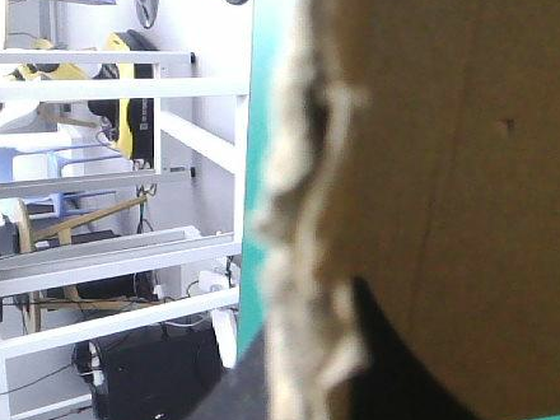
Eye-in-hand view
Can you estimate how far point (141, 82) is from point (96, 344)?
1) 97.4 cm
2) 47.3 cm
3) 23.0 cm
1)
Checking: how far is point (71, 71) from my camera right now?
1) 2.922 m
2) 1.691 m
1)
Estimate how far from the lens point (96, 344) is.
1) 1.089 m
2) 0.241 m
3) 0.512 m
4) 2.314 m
4)
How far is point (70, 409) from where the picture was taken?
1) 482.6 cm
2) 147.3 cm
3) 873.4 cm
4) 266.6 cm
4)
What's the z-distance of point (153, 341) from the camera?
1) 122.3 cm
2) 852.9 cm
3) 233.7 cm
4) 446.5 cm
3)
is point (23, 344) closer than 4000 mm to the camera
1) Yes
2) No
1)
